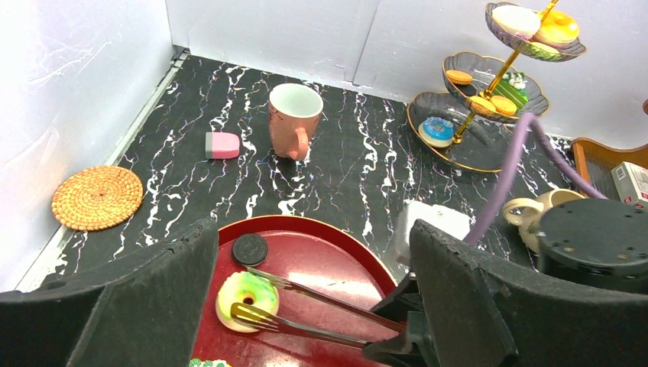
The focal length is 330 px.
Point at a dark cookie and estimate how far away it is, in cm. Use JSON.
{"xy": [249, 248], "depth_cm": 42.4}
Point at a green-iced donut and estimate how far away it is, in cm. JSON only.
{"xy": [247, 300], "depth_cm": 37.9}
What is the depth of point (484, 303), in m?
0.08
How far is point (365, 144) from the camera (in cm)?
62.4
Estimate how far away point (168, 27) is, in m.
0.67
